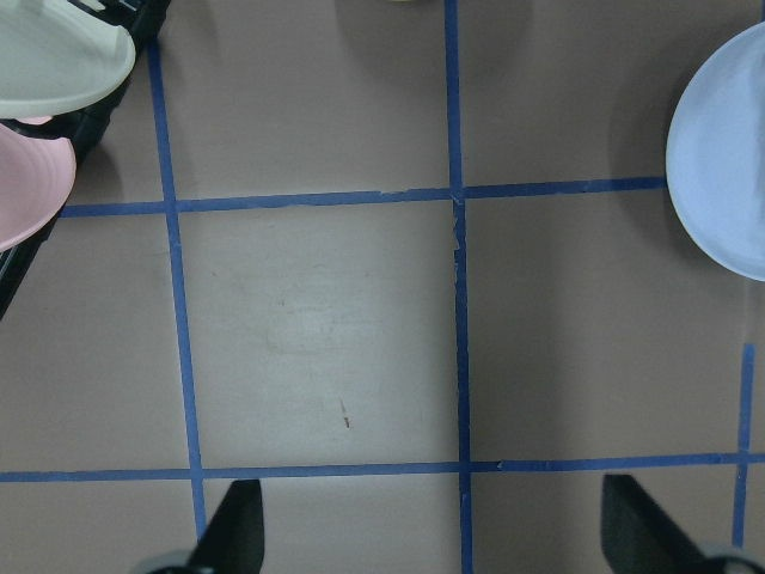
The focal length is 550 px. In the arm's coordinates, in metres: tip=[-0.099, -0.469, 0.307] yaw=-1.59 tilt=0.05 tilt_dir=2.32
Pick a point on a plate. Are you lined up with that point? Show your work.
Plate: at (715, 142)
Where the gripper would land: (414, 303)
Offset right in the image ≈ 0.242 m
Offset up in the image ≈ 0.131 m
Image right, in the arm's axes = (cos(yaw), sin(yaw)) = (cos(-1.59), sin(-1.59)) = (-0.019, -1.000)
Image up, in the arm's axes = (-sin(yaw), cos(yaw)) = (1.000, -0.019)
Move = offset right × image right + offset up × image up = 0.242 × (-0.019, -1.000) + 0.131 × (1.000, -0.019) = (0.126, -0.244) m
New position = tip + move = (-0.099, -0.469) + (0.126, -0.244) = (0.027, -0.713) m
Distance to move = √(0.126² + (-0.244)²) = 0.275 m
Lined up (within 0.02 m)? 0.275 ≥ 0.02, so no
